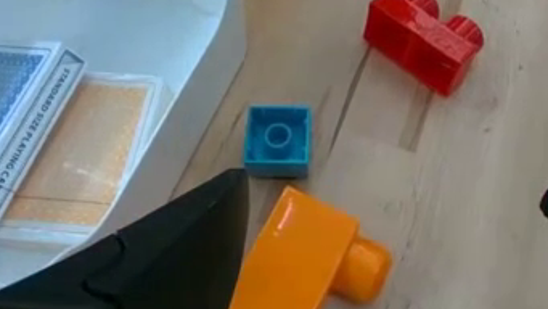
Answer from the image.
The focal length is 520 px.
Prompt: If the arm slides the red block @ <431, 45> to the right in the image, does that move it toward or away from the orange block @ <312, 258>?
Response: Away from.

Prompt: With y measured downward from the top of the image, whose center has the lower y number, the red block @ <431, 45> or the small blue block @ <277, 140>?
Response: The red block.

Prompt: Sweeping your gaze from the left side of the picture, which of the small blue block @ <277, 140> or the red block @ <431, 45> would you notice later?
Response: The red block.

